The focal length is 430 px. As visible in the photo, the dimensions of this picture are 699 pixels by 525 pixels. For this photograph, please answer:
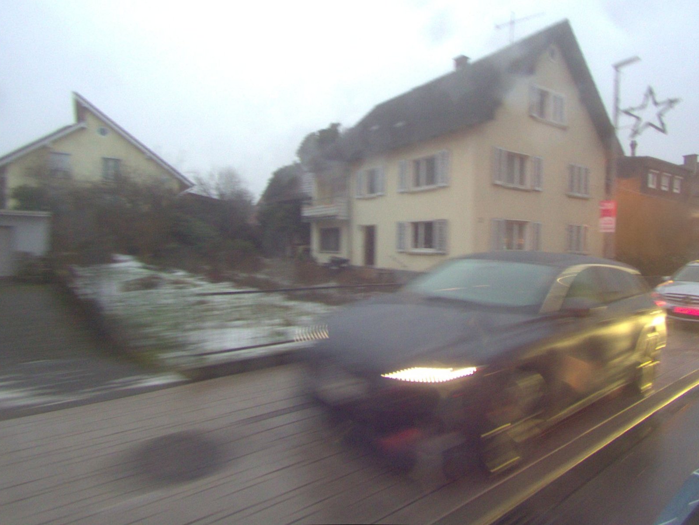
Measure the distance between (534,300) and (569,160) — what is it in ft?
54.5

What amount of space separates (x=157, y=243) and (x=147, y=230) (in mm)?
860

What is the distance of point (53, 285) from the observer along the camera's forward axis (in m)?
15.9

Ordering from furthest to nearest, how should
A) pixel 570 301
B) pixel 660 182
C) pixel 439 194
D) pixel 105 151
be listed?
pixel 105 151
pixel 660 182
pixel 439 194
pixel 570 301

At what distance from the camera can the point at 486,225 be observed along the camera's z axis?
1517 centimetres

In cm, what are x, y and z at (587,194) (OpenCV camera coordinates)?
(1026, -282, 1843)

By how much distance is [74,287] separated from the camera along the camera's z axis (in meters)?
11.9

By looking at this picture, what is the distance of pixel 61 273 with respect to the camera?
47.6 ft

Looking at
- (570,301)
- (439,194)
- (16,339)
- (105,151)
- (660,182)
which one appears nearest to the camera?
(570,301)

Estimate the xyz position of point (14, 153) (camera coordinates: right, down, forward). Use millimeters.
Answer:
(-25071, -7854, 32967)

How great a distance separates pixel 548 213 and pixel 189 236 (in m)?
19.1

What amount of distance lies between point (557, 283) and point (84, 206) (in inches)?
1124

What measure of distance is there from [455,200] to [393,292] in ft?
39.9

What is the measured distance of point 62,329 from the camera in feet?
30.9

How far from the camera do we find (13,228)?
19.2 m

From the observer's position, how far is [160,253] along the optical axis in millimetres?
22808

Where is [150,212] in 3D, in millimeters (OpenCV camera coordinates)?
(-10774, -2594, 23719)

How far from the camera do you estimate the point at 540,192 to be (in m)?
16.8

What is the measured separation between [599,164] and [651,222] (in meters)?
5.41

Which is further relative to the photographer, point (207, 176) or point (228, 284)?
point (207, 176)

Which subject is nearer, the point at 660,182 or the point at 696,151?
the point at 660,182

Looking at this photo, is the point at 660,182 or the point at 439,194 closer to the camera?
the point at 439,194

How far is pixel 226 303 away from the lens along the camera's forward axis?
946 cm
